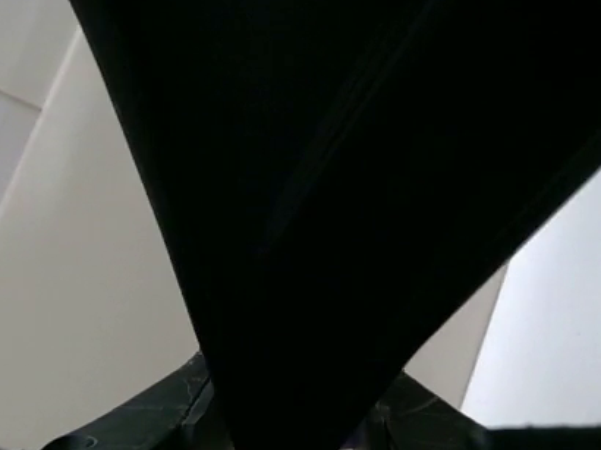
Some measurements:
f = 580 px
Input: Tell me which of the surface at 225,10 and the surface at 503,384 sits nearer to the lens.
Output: surface at 225,10
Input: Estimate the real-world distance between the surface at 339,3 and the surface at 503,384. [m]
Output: 0.623
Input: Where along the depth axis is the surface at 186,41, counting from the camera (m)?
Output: 0.063
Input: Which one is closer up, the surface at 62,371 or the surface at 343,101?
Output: surface at 343,101
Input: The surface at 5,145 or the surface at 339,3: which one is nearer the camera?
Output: surface at 339,3
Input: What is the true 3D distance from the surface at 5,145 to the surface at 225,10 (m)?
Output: 0.618
